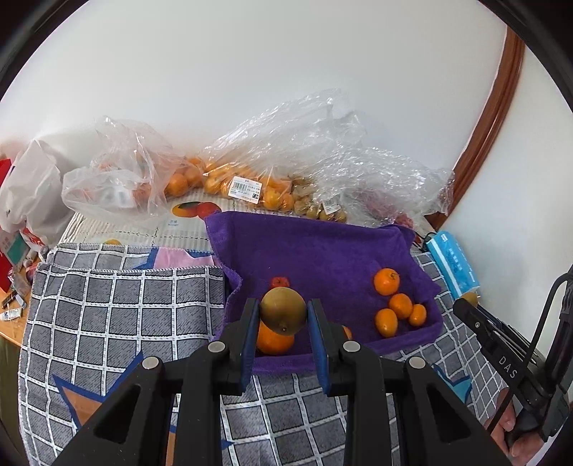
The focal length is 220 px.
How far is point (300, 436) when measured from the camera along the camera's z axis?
0.534ft

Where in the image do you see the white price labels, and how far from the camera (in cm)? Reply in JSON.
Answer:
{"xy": [245, 189], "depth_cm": 36.6}

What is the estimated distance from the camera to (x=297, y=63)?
0.965 ft

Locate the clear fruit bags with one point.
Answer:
[286,158]

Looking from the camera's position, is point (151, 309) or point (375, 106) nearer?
point (151, 309)

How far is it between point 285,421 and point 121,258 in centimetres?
27.9

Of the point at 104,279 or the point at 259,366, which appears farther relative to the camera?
the point at 104,279

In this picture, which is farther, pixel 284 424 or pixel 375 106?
pixel 375 106

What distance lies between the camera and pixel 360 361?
0.067 m

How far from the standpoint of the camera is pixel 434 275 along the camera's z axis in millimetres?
387

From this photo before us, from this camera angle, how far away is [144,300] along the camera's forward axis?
0.215 metres

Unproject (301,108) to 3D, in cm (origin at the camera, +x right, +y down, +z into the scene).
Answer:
(3.0, -22.2, 29.7)

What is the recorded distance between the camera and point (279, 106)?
0.296 m

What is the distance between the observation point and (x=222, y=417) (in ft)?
0.527

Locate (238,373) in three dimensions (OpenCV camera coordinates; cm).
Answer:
(-1.5, 4.3, 6.7)

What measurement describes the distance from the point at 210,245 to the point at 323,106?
0.271m

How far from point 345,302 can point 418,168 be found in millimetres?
239

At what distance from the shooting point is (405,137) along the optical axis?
43.6cm

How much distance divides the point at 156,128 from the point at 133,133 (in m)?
0.193
